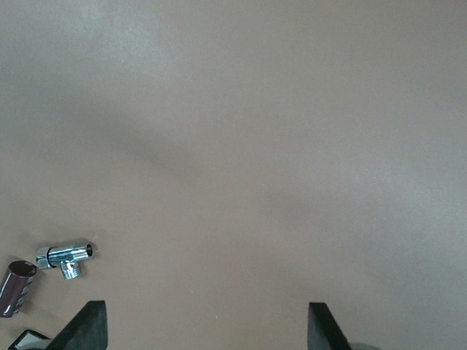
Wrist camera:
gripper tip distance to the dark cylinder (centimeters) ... 31.8
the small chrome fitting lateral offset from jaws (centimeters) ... 17.0 left
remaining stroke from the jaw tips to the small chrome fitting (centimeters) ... 21.5
